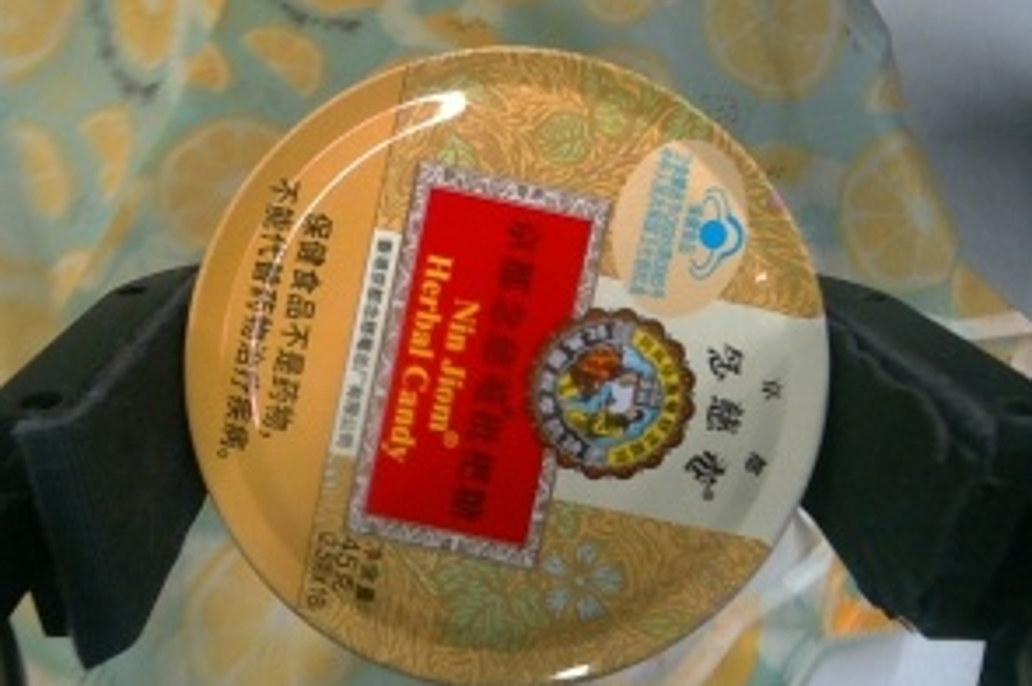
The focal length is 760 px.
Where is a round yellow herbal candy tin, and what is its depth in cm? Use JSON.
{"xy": [509, 334], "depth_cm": 7.4}
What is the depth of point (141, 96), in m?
0.25
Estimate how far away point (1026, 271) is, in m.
0.28
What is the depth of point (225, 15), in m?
0.26
